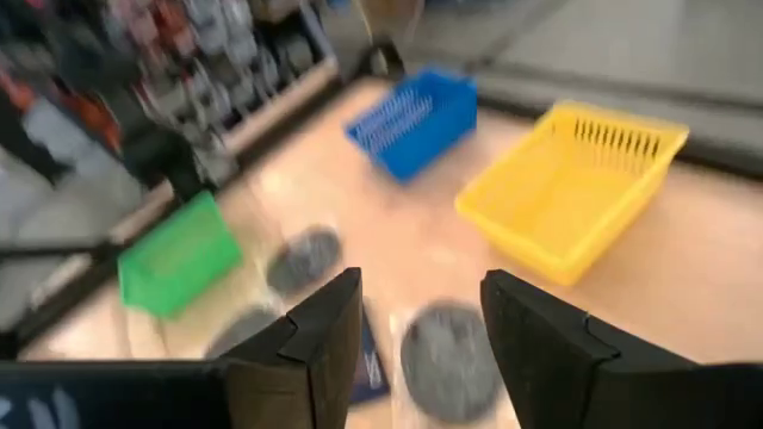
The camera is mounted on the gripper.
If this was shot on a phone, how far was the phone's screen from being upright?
41 degrees
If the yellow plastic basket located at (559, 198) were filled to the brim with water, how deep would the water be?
5.1 cm
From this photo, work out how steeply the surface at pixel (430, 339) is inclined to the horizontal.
0 degrees
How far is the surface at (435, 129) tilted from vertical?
9 degrees
